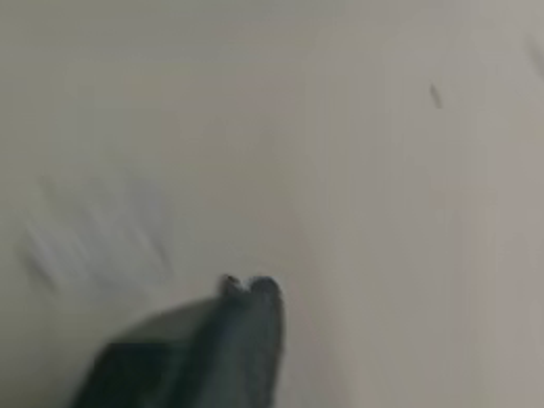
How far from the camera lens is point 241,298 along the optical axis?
87mm

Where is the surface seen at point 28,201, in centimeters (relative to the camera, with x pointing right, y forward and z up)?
(-3.1, 11.8, 0.0)

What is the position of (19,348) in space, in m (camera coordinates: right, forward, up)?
(-0.031, 0.108, -0.018)

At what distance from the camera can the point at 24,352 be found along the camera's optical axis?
0.11 metres

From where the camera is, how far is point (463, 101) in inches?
6.66

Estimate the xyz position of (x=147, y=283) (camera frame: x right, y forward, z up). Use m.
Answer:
(-0.017, 0.120, -0.011)

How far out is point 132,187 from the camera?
12.5 centimetres

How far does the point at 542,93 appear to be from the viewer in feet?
0.61

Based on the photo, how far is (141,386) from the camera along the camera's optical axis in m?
0.07

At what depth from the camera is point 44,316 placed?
0.366ft

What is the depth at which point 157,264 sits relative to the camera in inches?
4.80

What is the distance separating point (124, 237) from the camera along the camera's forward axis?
0.12 metres
